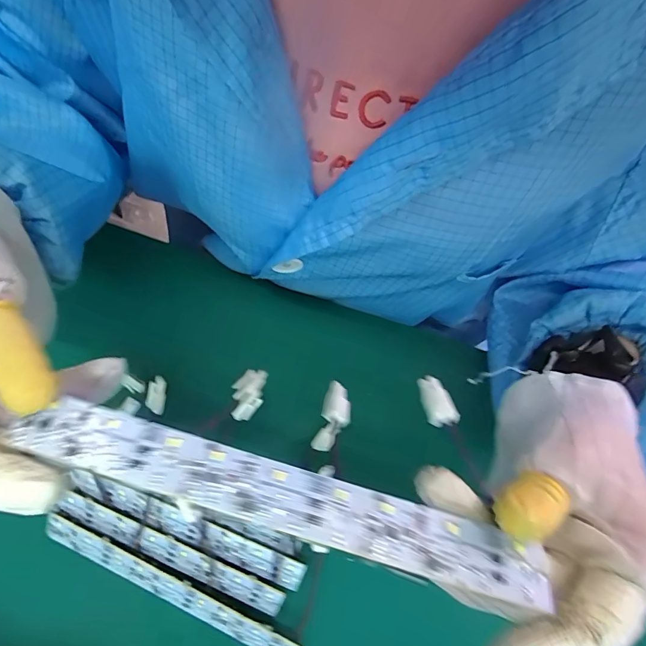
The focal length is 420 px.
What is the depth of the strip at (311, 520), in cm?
15.0
